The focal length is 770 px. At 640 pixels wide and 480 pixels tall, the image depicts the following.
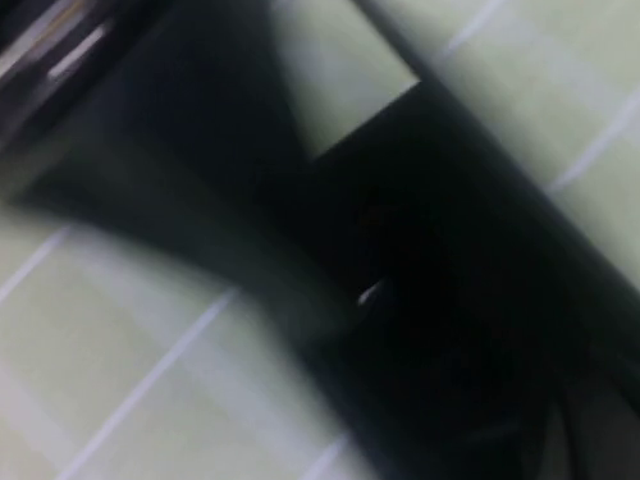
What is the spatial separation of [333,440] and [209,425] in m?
0.033

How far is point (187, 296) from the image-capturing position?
21.4cm

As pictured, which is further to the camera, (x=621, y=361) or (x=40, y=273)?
(x=40, y=273)

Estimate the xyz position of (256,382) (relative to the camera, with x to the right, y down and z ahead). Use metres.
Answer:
(-0.017, 0.038, 0.206)

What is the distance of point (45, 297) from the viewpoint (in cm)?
21.8

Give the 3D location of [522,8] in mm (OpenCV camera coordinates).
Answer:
(58, -66, 227)

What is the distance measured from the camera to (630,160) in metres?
0.211

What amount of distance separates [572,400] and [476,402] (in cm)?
7.9

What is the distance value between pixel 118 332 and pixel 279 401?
49 millimetres

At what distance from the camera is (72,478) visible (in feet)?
0.669

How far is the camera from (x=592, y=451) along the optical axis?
84 mm

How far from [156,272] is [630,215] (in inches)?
5.03

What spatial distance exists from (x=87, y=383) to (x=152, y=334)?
0.072 ft

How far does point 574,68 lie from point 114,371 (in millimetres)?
152

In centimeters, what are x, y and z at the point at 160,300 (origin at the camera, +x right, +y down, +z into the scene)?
(-4.4, 1.7, 21.5)

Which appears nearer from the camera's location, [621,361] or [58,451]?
[621,361]

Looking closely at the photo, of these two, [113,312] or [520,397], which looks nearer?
[520,397]

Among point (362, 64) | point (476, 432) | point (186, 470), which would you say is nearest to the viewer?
point (476, 432)

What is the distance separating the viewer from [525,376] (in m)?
0.176

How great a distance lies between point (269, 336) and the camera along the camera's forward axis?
8.28 inches

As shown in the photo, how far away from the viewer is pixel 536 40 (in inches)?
8.81

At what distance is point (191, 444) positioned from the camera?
20.3cm

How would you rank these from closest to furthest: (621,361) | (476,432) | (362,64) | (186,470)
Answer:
(621,361), (476,432), (186,470), (362,64)
